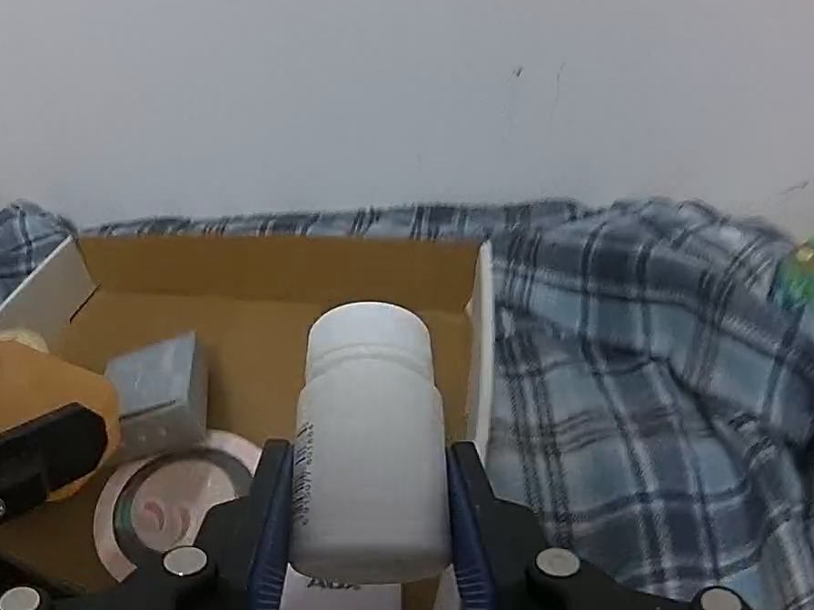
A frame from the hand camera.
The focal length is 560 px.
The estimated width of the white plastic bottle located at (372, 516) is 3.0 centimeters.
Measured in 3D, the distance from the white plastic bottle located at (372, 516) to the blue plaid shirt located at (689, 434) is 16.5 centimeters.
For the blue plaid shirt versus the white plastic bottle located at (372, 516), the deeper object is the blue plaid shirt.
